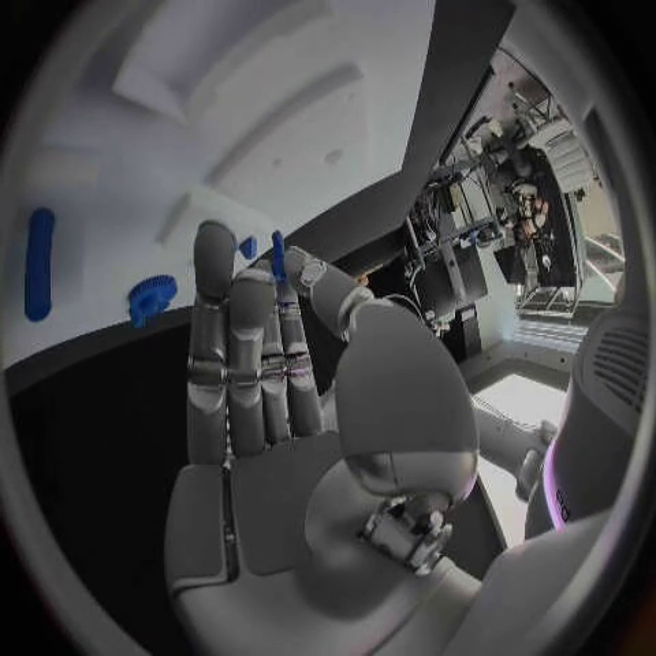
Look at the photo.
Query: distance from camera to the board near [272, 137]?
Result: About 93 mm
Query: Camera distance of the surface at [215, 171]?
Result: About 95 mm
